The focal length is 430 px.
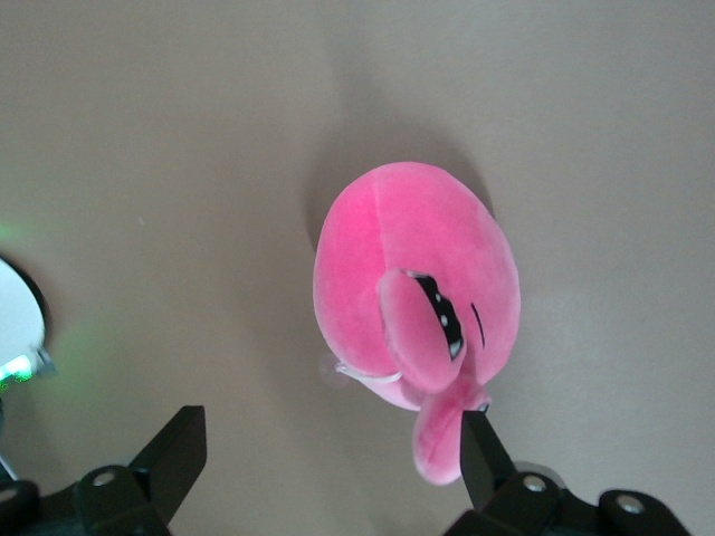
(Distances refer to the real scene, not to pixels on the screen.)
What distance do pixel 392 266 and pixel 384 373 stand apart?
0.067 m

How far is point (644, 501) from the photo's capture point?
9.5cm

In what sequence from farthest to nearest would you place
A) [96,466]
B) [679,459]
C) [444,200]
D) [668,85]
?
[96,466]
[679,459]
[668,85]
[444,200]

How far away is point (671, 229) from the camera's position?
32.4cm

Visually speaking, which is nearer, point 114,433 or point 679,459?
point 679,459

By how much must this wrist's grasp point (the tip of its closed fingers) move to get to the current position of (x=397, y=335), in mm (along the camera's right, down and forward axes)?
(27, -34, 33)

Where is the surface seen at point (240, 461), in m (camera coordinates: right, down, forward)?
(-0.145, 0.229, 0.522)

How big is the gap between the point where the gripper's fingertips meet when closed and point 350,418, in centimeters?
31.0

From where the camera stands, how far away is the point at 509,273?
0.925 ft

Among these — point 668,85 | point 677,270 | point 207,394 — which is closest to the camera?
point 668,85

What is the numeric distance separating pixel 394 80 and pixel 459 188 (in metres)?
0.105

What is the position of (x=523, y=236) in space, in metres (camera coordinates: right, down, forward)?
(0.131, -0.029, 0.347)

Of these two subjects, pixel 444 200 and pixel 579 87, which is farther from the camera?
pixel 579 87

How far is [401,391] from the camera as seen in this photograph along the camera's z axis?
0.847 ft

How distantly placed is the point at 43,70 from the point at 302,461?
465mm

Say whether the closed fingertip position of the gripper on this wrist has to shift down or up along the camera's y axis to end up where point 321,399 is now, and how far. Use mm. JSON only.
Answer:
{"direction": "down", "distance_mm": 71}

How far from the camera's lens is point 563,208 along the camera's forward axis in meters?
0.333

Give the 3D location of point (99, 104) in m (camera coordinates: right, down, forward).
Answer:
(-0.229, -0.148, 0.376)

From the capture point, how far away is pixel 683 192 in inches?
12.29

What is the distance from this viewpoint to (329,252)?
0.928ft

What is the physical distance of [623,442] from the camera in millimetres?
406

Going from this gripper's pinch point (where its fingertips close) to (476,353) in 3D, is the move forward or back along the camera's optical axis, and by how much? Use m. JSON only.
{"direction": "forward", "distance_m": 0.079}

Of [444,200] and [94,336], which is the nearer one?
[444,200]

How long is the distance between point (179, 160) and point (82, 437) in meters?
0.427

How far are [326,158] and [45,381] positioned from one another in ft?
1.556

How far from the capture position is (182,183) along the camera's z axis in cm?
39.0

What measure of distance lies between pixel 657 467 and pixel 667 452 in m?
0.020
